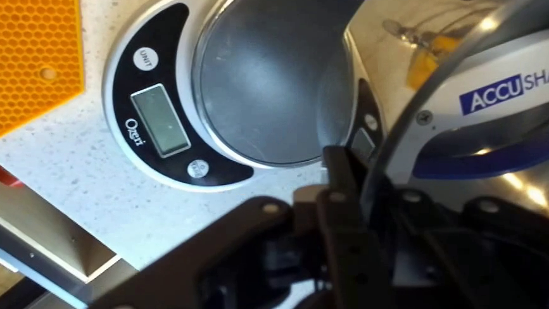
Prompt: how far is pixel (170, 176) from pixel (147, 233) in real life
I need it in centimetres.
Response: 7.1 centimetres

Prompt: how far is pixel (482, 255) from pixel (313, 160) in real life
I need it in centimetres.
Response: 25.1 centimetres

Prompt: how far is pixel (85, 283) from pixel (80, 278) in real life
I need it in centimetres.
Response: 1.9 centimetres

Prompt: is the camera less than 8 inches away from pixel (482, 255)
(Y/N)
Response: Y

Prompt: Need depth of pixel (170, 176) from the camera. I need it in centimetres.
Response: 33.7 centimetres

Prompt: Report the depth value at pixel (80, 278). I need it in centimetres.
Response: 104.8 centimetres

